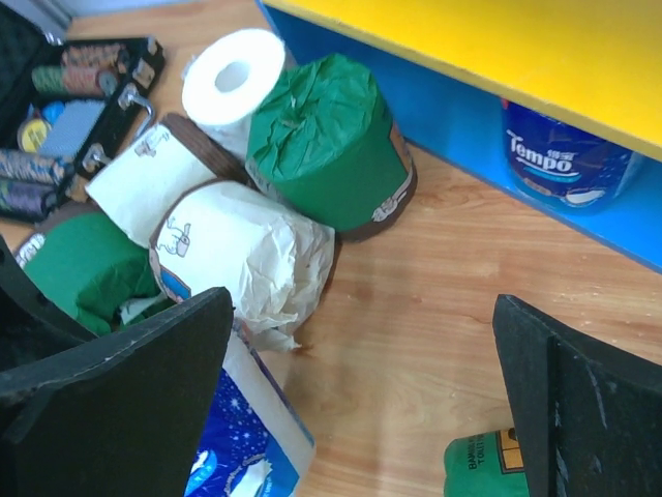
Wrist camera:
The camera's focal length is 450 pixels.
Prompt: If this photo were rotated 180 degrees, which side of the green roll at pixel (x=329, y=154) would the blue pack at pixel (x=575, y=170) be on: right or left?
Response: Left

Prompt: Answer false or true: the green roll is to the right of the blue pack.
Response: False

